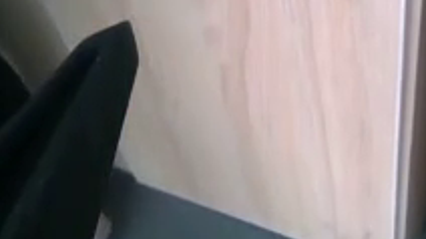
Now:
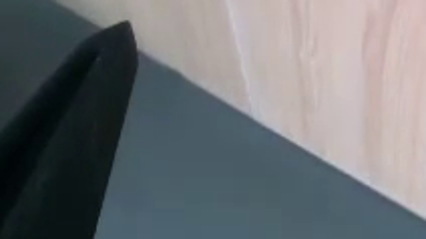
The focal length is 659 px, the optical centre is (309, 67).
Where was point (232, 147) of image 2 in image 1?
[120, 211]
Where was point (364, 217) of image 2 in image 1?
out of view
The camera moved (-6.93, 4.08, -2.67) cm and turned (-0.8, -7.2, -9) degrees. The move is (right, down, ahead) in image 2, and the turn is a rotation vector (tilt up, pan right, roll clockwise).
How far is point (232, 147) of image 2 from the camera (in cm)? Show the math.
Same point in image 1: (120, 211)
Lens distortion: small
Corrected for the turn = (120, 211) rotated by (0.8, 7.2, 9) degrees = (188, 173)
Disparity in x = 188 − 232 = -44 px
Pixels from centre = 188 − 309 = -121 px
Depth = (focal length × move right − pixels from centre × move ahead) / disparity = (659 × (-6.93) − (-121) × (-2.67)) / (-44) = (-4566.87 − 323.07) / (-44) = -4889.94 / (-44) = 111.1 cm
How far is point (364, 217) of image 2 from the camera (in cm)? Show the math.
Same point in image 1: out of view, so can't triangulate
Depth by eye ≈ 104.2 cm
